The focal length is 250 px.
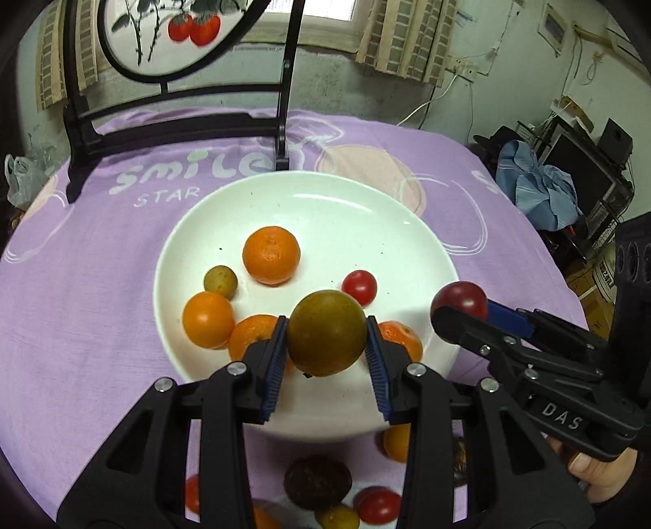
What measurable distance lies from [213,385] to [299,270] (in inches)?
6.11

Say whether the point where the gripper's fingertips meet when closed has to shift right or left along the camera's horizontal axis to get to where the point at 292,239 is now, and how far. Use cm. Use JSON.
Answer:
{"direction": "left", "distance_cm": 2.5}

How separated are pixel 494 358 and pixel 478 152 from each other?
127.9 cm

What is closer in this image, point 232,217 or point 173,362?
point 173,362

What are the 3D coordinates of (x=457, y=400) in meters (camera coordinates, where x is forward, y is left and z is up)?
(0.063, -0.043, -0.046)

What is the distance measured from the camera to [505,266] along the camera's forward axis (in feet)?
0.882

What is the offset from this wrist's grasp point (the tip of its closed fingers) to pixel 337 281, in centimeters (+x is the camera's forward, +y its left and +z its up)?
(8.8, -1.1, 1.5)

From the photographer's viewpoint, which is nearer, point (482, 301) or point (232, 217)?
point (482, 301)

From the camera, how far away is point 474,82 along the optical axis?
790 mm

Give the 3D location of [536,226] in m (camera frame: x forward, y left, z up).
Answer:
(0.693, -0.799, 0.122)

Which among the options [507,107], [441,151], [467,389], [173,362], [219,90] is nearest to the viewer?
[467,389]

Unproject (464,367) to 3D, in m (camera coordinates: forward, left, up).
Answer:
(0.186, -0.126, -0.099)

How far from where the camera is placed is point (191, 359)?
0.438 feet

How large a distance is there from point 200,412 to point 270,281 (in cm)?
13.2

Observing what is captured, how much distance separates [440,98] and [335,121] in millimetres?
786

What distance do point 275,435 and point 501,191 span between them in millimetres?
543

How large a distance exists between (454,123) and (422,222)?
1065 millimetres

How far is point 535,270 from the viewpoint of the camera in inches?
10.97

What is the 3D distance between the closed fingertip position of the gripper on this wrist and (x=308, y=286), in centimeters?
8.1

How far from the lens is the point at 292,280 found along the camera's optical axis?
0.211m

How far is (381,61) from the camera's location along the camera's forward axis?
56.7 cm

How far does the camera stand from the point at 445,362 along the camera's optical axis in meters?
0.155

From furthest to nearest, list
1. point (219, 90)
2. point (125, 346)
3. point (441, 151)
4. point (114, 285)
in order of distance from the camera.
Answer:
point (441, 151), point (219, 90), point (114, 285), point (125, 346)

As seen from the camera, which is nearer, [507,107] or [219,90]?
[219,90]

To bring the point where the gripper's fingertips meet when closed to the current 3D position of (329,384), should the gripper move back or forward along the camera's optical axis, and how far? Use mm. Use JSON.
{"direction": "forward", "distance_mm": 29}

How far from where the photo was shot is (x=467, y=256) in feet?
0.872

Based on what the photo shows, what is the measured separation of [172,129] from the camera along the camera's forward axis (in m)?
0.276
